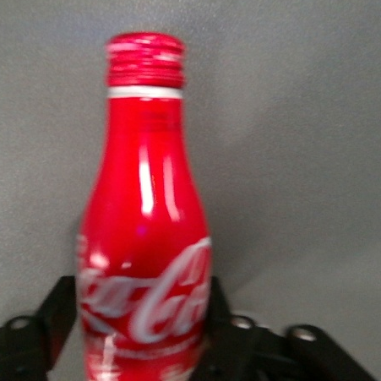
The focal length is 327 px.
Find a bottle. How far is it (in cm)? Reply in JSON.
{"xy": [145, 204], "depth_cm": 11.7}
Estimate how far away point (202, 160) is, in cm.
14.8
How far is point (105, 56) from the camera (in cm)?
13.9
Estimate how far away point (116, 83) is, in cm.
12.2
